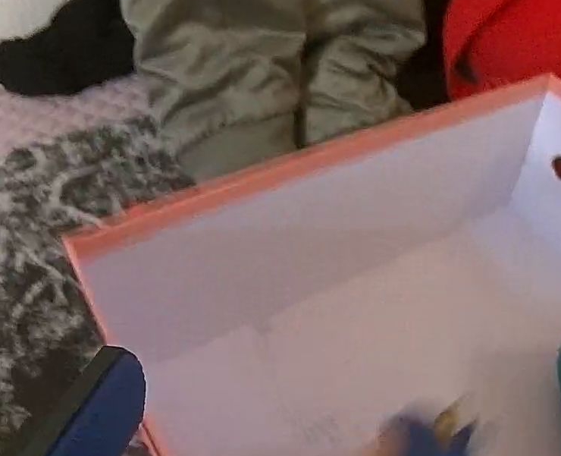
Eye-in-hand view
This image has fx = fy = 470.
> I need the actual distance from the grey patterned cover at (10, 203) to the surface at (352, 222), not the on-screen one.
About 318 millimetres.
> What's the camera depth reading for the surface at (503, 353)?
About 311 millimetres.
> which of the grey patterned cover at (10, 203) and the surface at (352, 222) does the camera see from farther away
The grey patterned cover at (10, 203).
